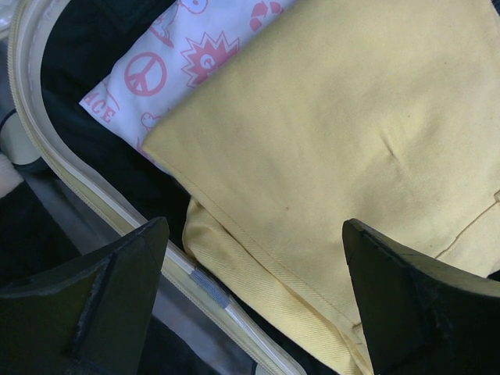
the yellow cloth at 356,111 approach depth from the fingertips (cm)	10
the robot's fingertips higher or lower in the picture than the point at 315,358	higher
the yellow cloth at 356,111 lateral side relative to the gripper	right
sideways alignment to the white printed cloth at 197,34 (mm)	left by 43
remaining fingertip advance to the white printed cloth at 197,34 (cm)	14
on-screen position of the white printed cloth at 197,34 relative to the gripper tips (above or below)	above
